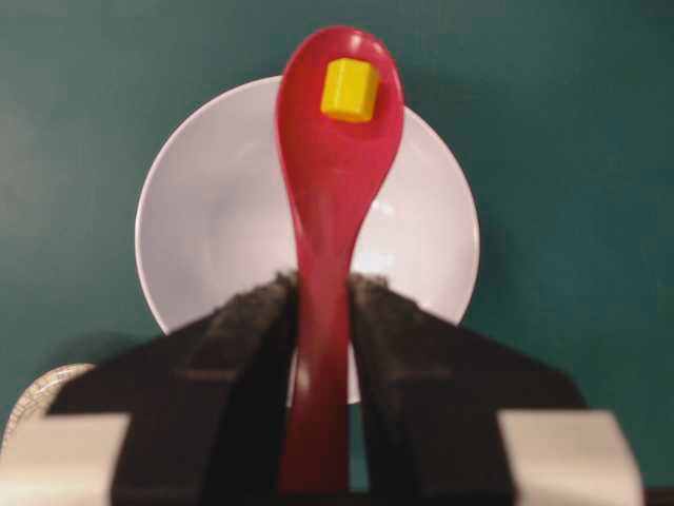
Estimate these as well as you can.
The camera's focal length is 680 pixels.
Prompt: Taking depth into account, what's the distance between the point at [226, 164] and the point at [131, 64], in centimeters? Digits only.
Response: 9.8

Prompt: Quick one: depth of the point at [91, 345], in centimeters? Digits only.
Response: 35.1

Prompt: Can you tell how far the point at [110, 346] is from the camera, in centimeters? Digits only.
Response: 35.2

